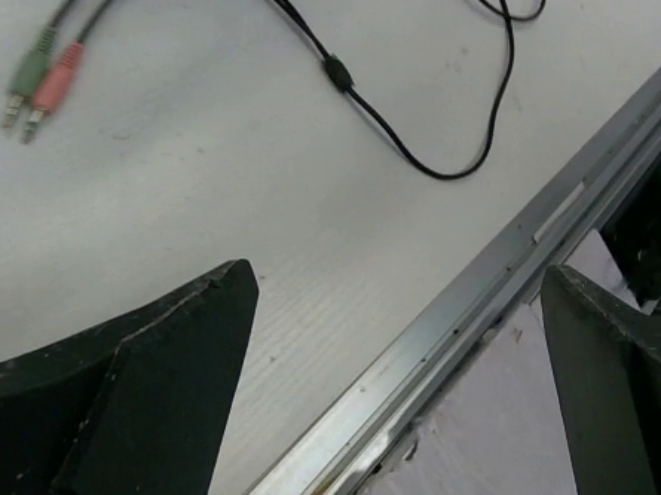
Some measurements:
**Which side of the gripper jaws is the green plug at (x=31, y=70) on in the image, right or left?**
left

**When the green plug at (x=31, y=70) is moved to the metal rail at (x=548, y=222), is the motion up or down in the image?**
down

**If the robot picked up the metal rail at (x=548, y=222) and carried it to the green plug at (x=31, y=70), would that object end up farther from the camera or closer to it than where it started?**
closer

**To place the metal rail at (x=548, y=222) at the green plug at (x=31, y=70), which direction across the image would it travel, left or right?**
left

